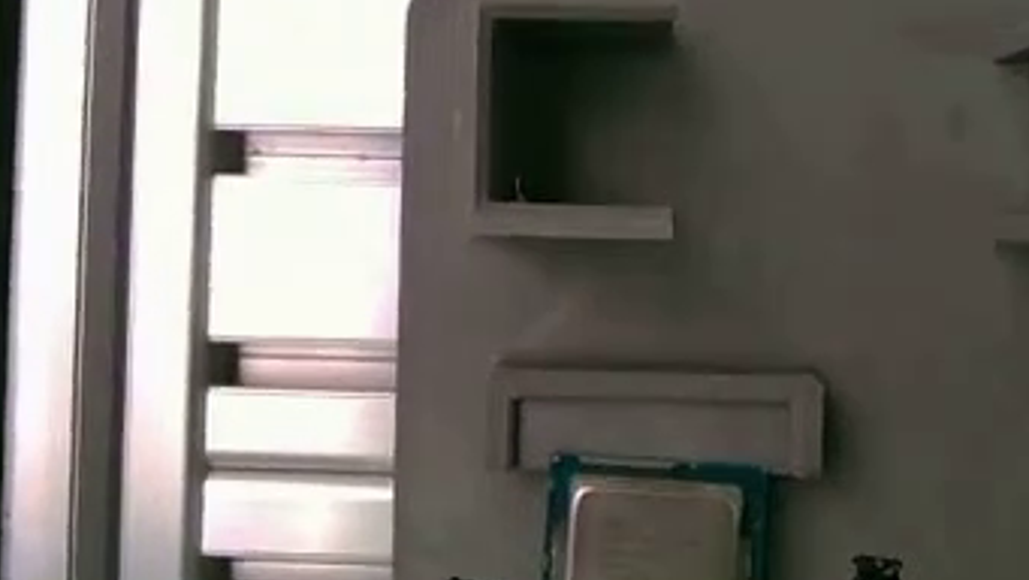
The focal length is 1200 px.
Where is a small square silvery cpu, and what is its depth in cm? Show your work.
Pixel: (656, 548)
Edges: (543, 559), (763, 573)
Size in pixels = sqrt((763 - 543)^2 + (573 - 559)^2) = 220 px
Physical size: about 3.8 cm
Distance from the camera = focal length * physical size / size in pixels = 1200 * 3.8 / 220 = 20.7 cm
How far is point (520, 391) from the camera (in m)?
0.207
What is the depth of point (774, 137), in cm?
21.9
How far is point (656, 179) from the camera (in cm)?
21.8
